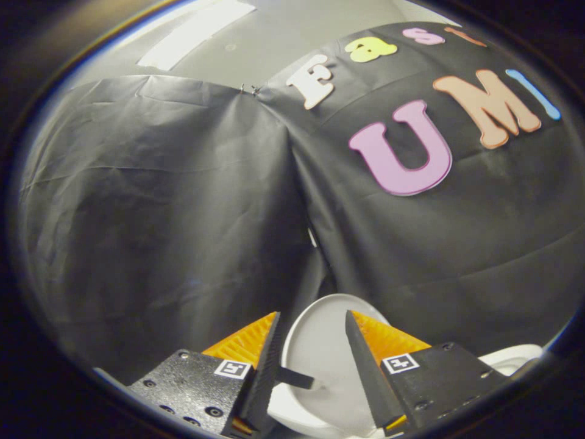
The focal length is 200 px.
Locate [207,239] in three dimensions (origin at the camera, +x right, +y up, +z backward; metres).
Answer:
(-0.223, -0.057, -0.476)

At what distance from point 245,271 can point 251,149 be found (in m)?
0.53

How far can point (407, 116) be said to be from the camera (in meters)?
0.45

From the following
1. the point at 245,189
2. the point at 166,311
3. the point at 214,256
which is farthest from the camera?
the point at 245,189

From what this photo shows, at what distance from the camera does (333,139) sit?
67.6cm

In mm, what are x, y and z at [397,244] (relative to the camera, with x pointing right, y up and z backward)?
(310, -86, -524)

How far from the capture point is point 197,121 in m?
0.65

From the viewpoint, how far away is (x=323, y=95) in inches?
25.66

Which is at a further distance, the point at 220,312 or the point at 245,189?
the point at 245,189

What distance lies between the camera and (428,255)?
45.4cm

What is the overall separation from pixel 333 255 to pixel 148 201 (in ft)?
2.04

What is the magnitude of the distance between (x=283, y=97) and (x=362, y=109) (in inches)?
20.99

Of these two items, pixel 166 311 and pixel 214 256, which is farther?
pixel 214 256

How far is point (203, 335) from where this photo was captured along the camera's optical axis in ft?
1.12

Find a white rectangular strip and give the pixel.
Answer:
(194, 30)

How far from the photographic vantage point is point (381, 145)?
21.02 inches

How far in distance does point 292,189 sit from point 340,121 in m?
0.35

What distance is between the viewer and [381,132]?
1.721 ft
